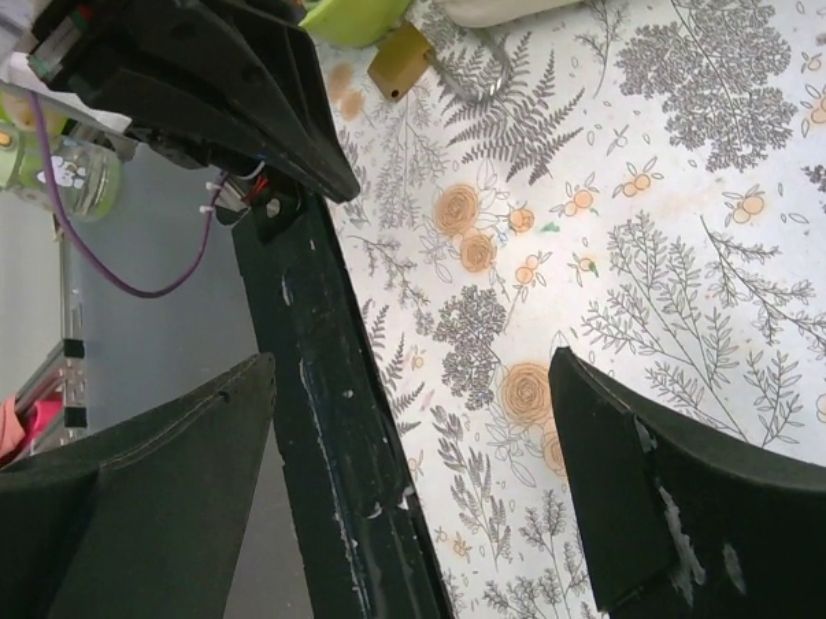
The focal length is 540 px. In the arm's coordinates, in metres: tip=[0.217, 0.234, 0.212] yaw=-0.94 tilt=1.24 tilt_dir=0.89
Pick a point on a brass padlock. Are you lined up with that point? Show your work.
Brass padlock: pixel (400, 63)
Spot straight below the gripper: (629, 407)
Offset right in the image ≈ -0.155 m
Offset up in the image ≈ 0.293 m
Image right, in the arm's axes = (cos(yaw), sin(yaw)) = (cos(-0.94), sin(-0.94)) = (0.590, -0.808)
Image up, in the arm's axes = (-sin(yaw), cos(yaw)) = (0.808, 0.590)
Move = offset right * image right + offset up * image up = -0.155 * (0.590, -0.808) + 0.293 * (0.808, 0.590) = (0.145, 0.298) m
New position = tip + move = (0.217, 0.234) + (0.145, 0.298) = (0.362, 0.532) m
Length of the move = sqrt(0.145^2 + 0.298^2) = 0.331 m
Lined up (within 0.02 m)? 0.331 >= 0.02, so no
